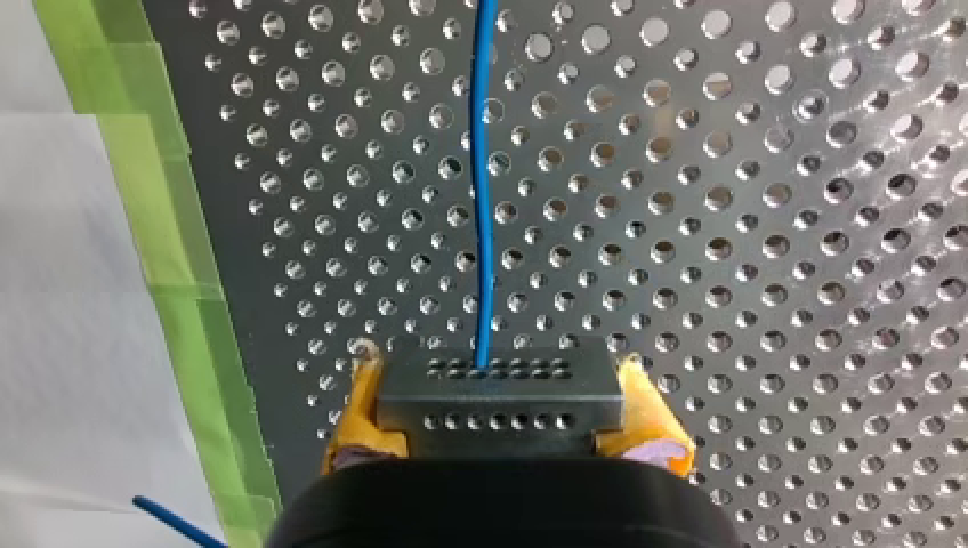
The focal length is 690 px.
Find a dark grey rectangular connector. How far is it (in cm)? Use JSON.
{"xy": [526, 407], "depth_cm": 11.2}
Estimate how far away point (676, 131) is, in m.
0.25
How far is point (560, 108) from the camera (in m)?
0.25
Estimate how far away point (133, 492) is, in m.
0.41
